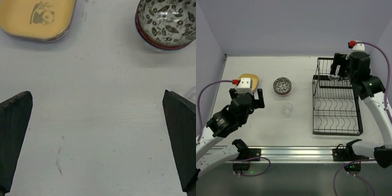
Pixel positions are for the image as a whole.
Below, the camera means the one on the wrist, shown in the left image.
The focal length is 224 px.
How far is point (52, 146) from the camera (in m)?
0.389
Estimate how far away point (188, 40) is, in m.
0.373
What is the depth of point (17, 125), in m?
0.129
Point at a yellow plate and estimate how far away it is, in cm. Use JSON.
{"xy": [37, 7], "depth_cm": 46.1}
